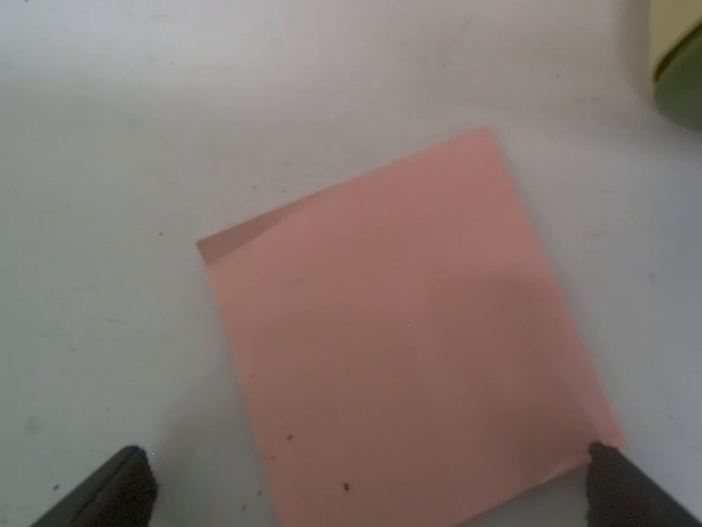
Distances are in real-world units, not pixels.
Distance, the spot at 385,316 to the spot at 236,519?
The actual distance between the spot at 385,316 and the spot at 236,519 is close to 2.1 inches.
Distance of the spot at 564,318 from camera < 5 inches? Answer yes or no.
Yes.
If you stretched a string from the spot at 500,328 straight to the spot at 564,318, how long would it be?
The distance of the spot at 500,328 from the spot at 564,318 is about 0.6 inches.
